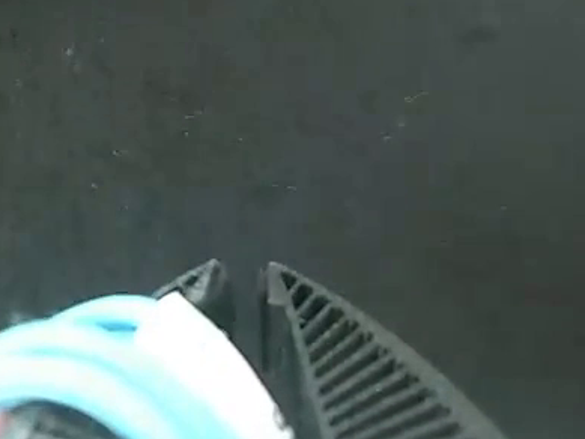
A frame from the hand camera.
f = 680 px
How far away does the surface at column 250, row 220 sit from the point where this was shot? Use a full sentence. Answer: The z-distance from the camera to the surface at column 250, row 220 is 301 mm.
From the camera, how far is the surface at column 313, row 69? Use a full sentence. Answer: The surface at column 313, row 69 has a depth from the camera of 318 mm.
For this image, determine the depth of the surface at column 486, row 193. Use a full sentence. Answer: Judging by eye, the surface at column 486, row 193 is 312 mm from the camera.
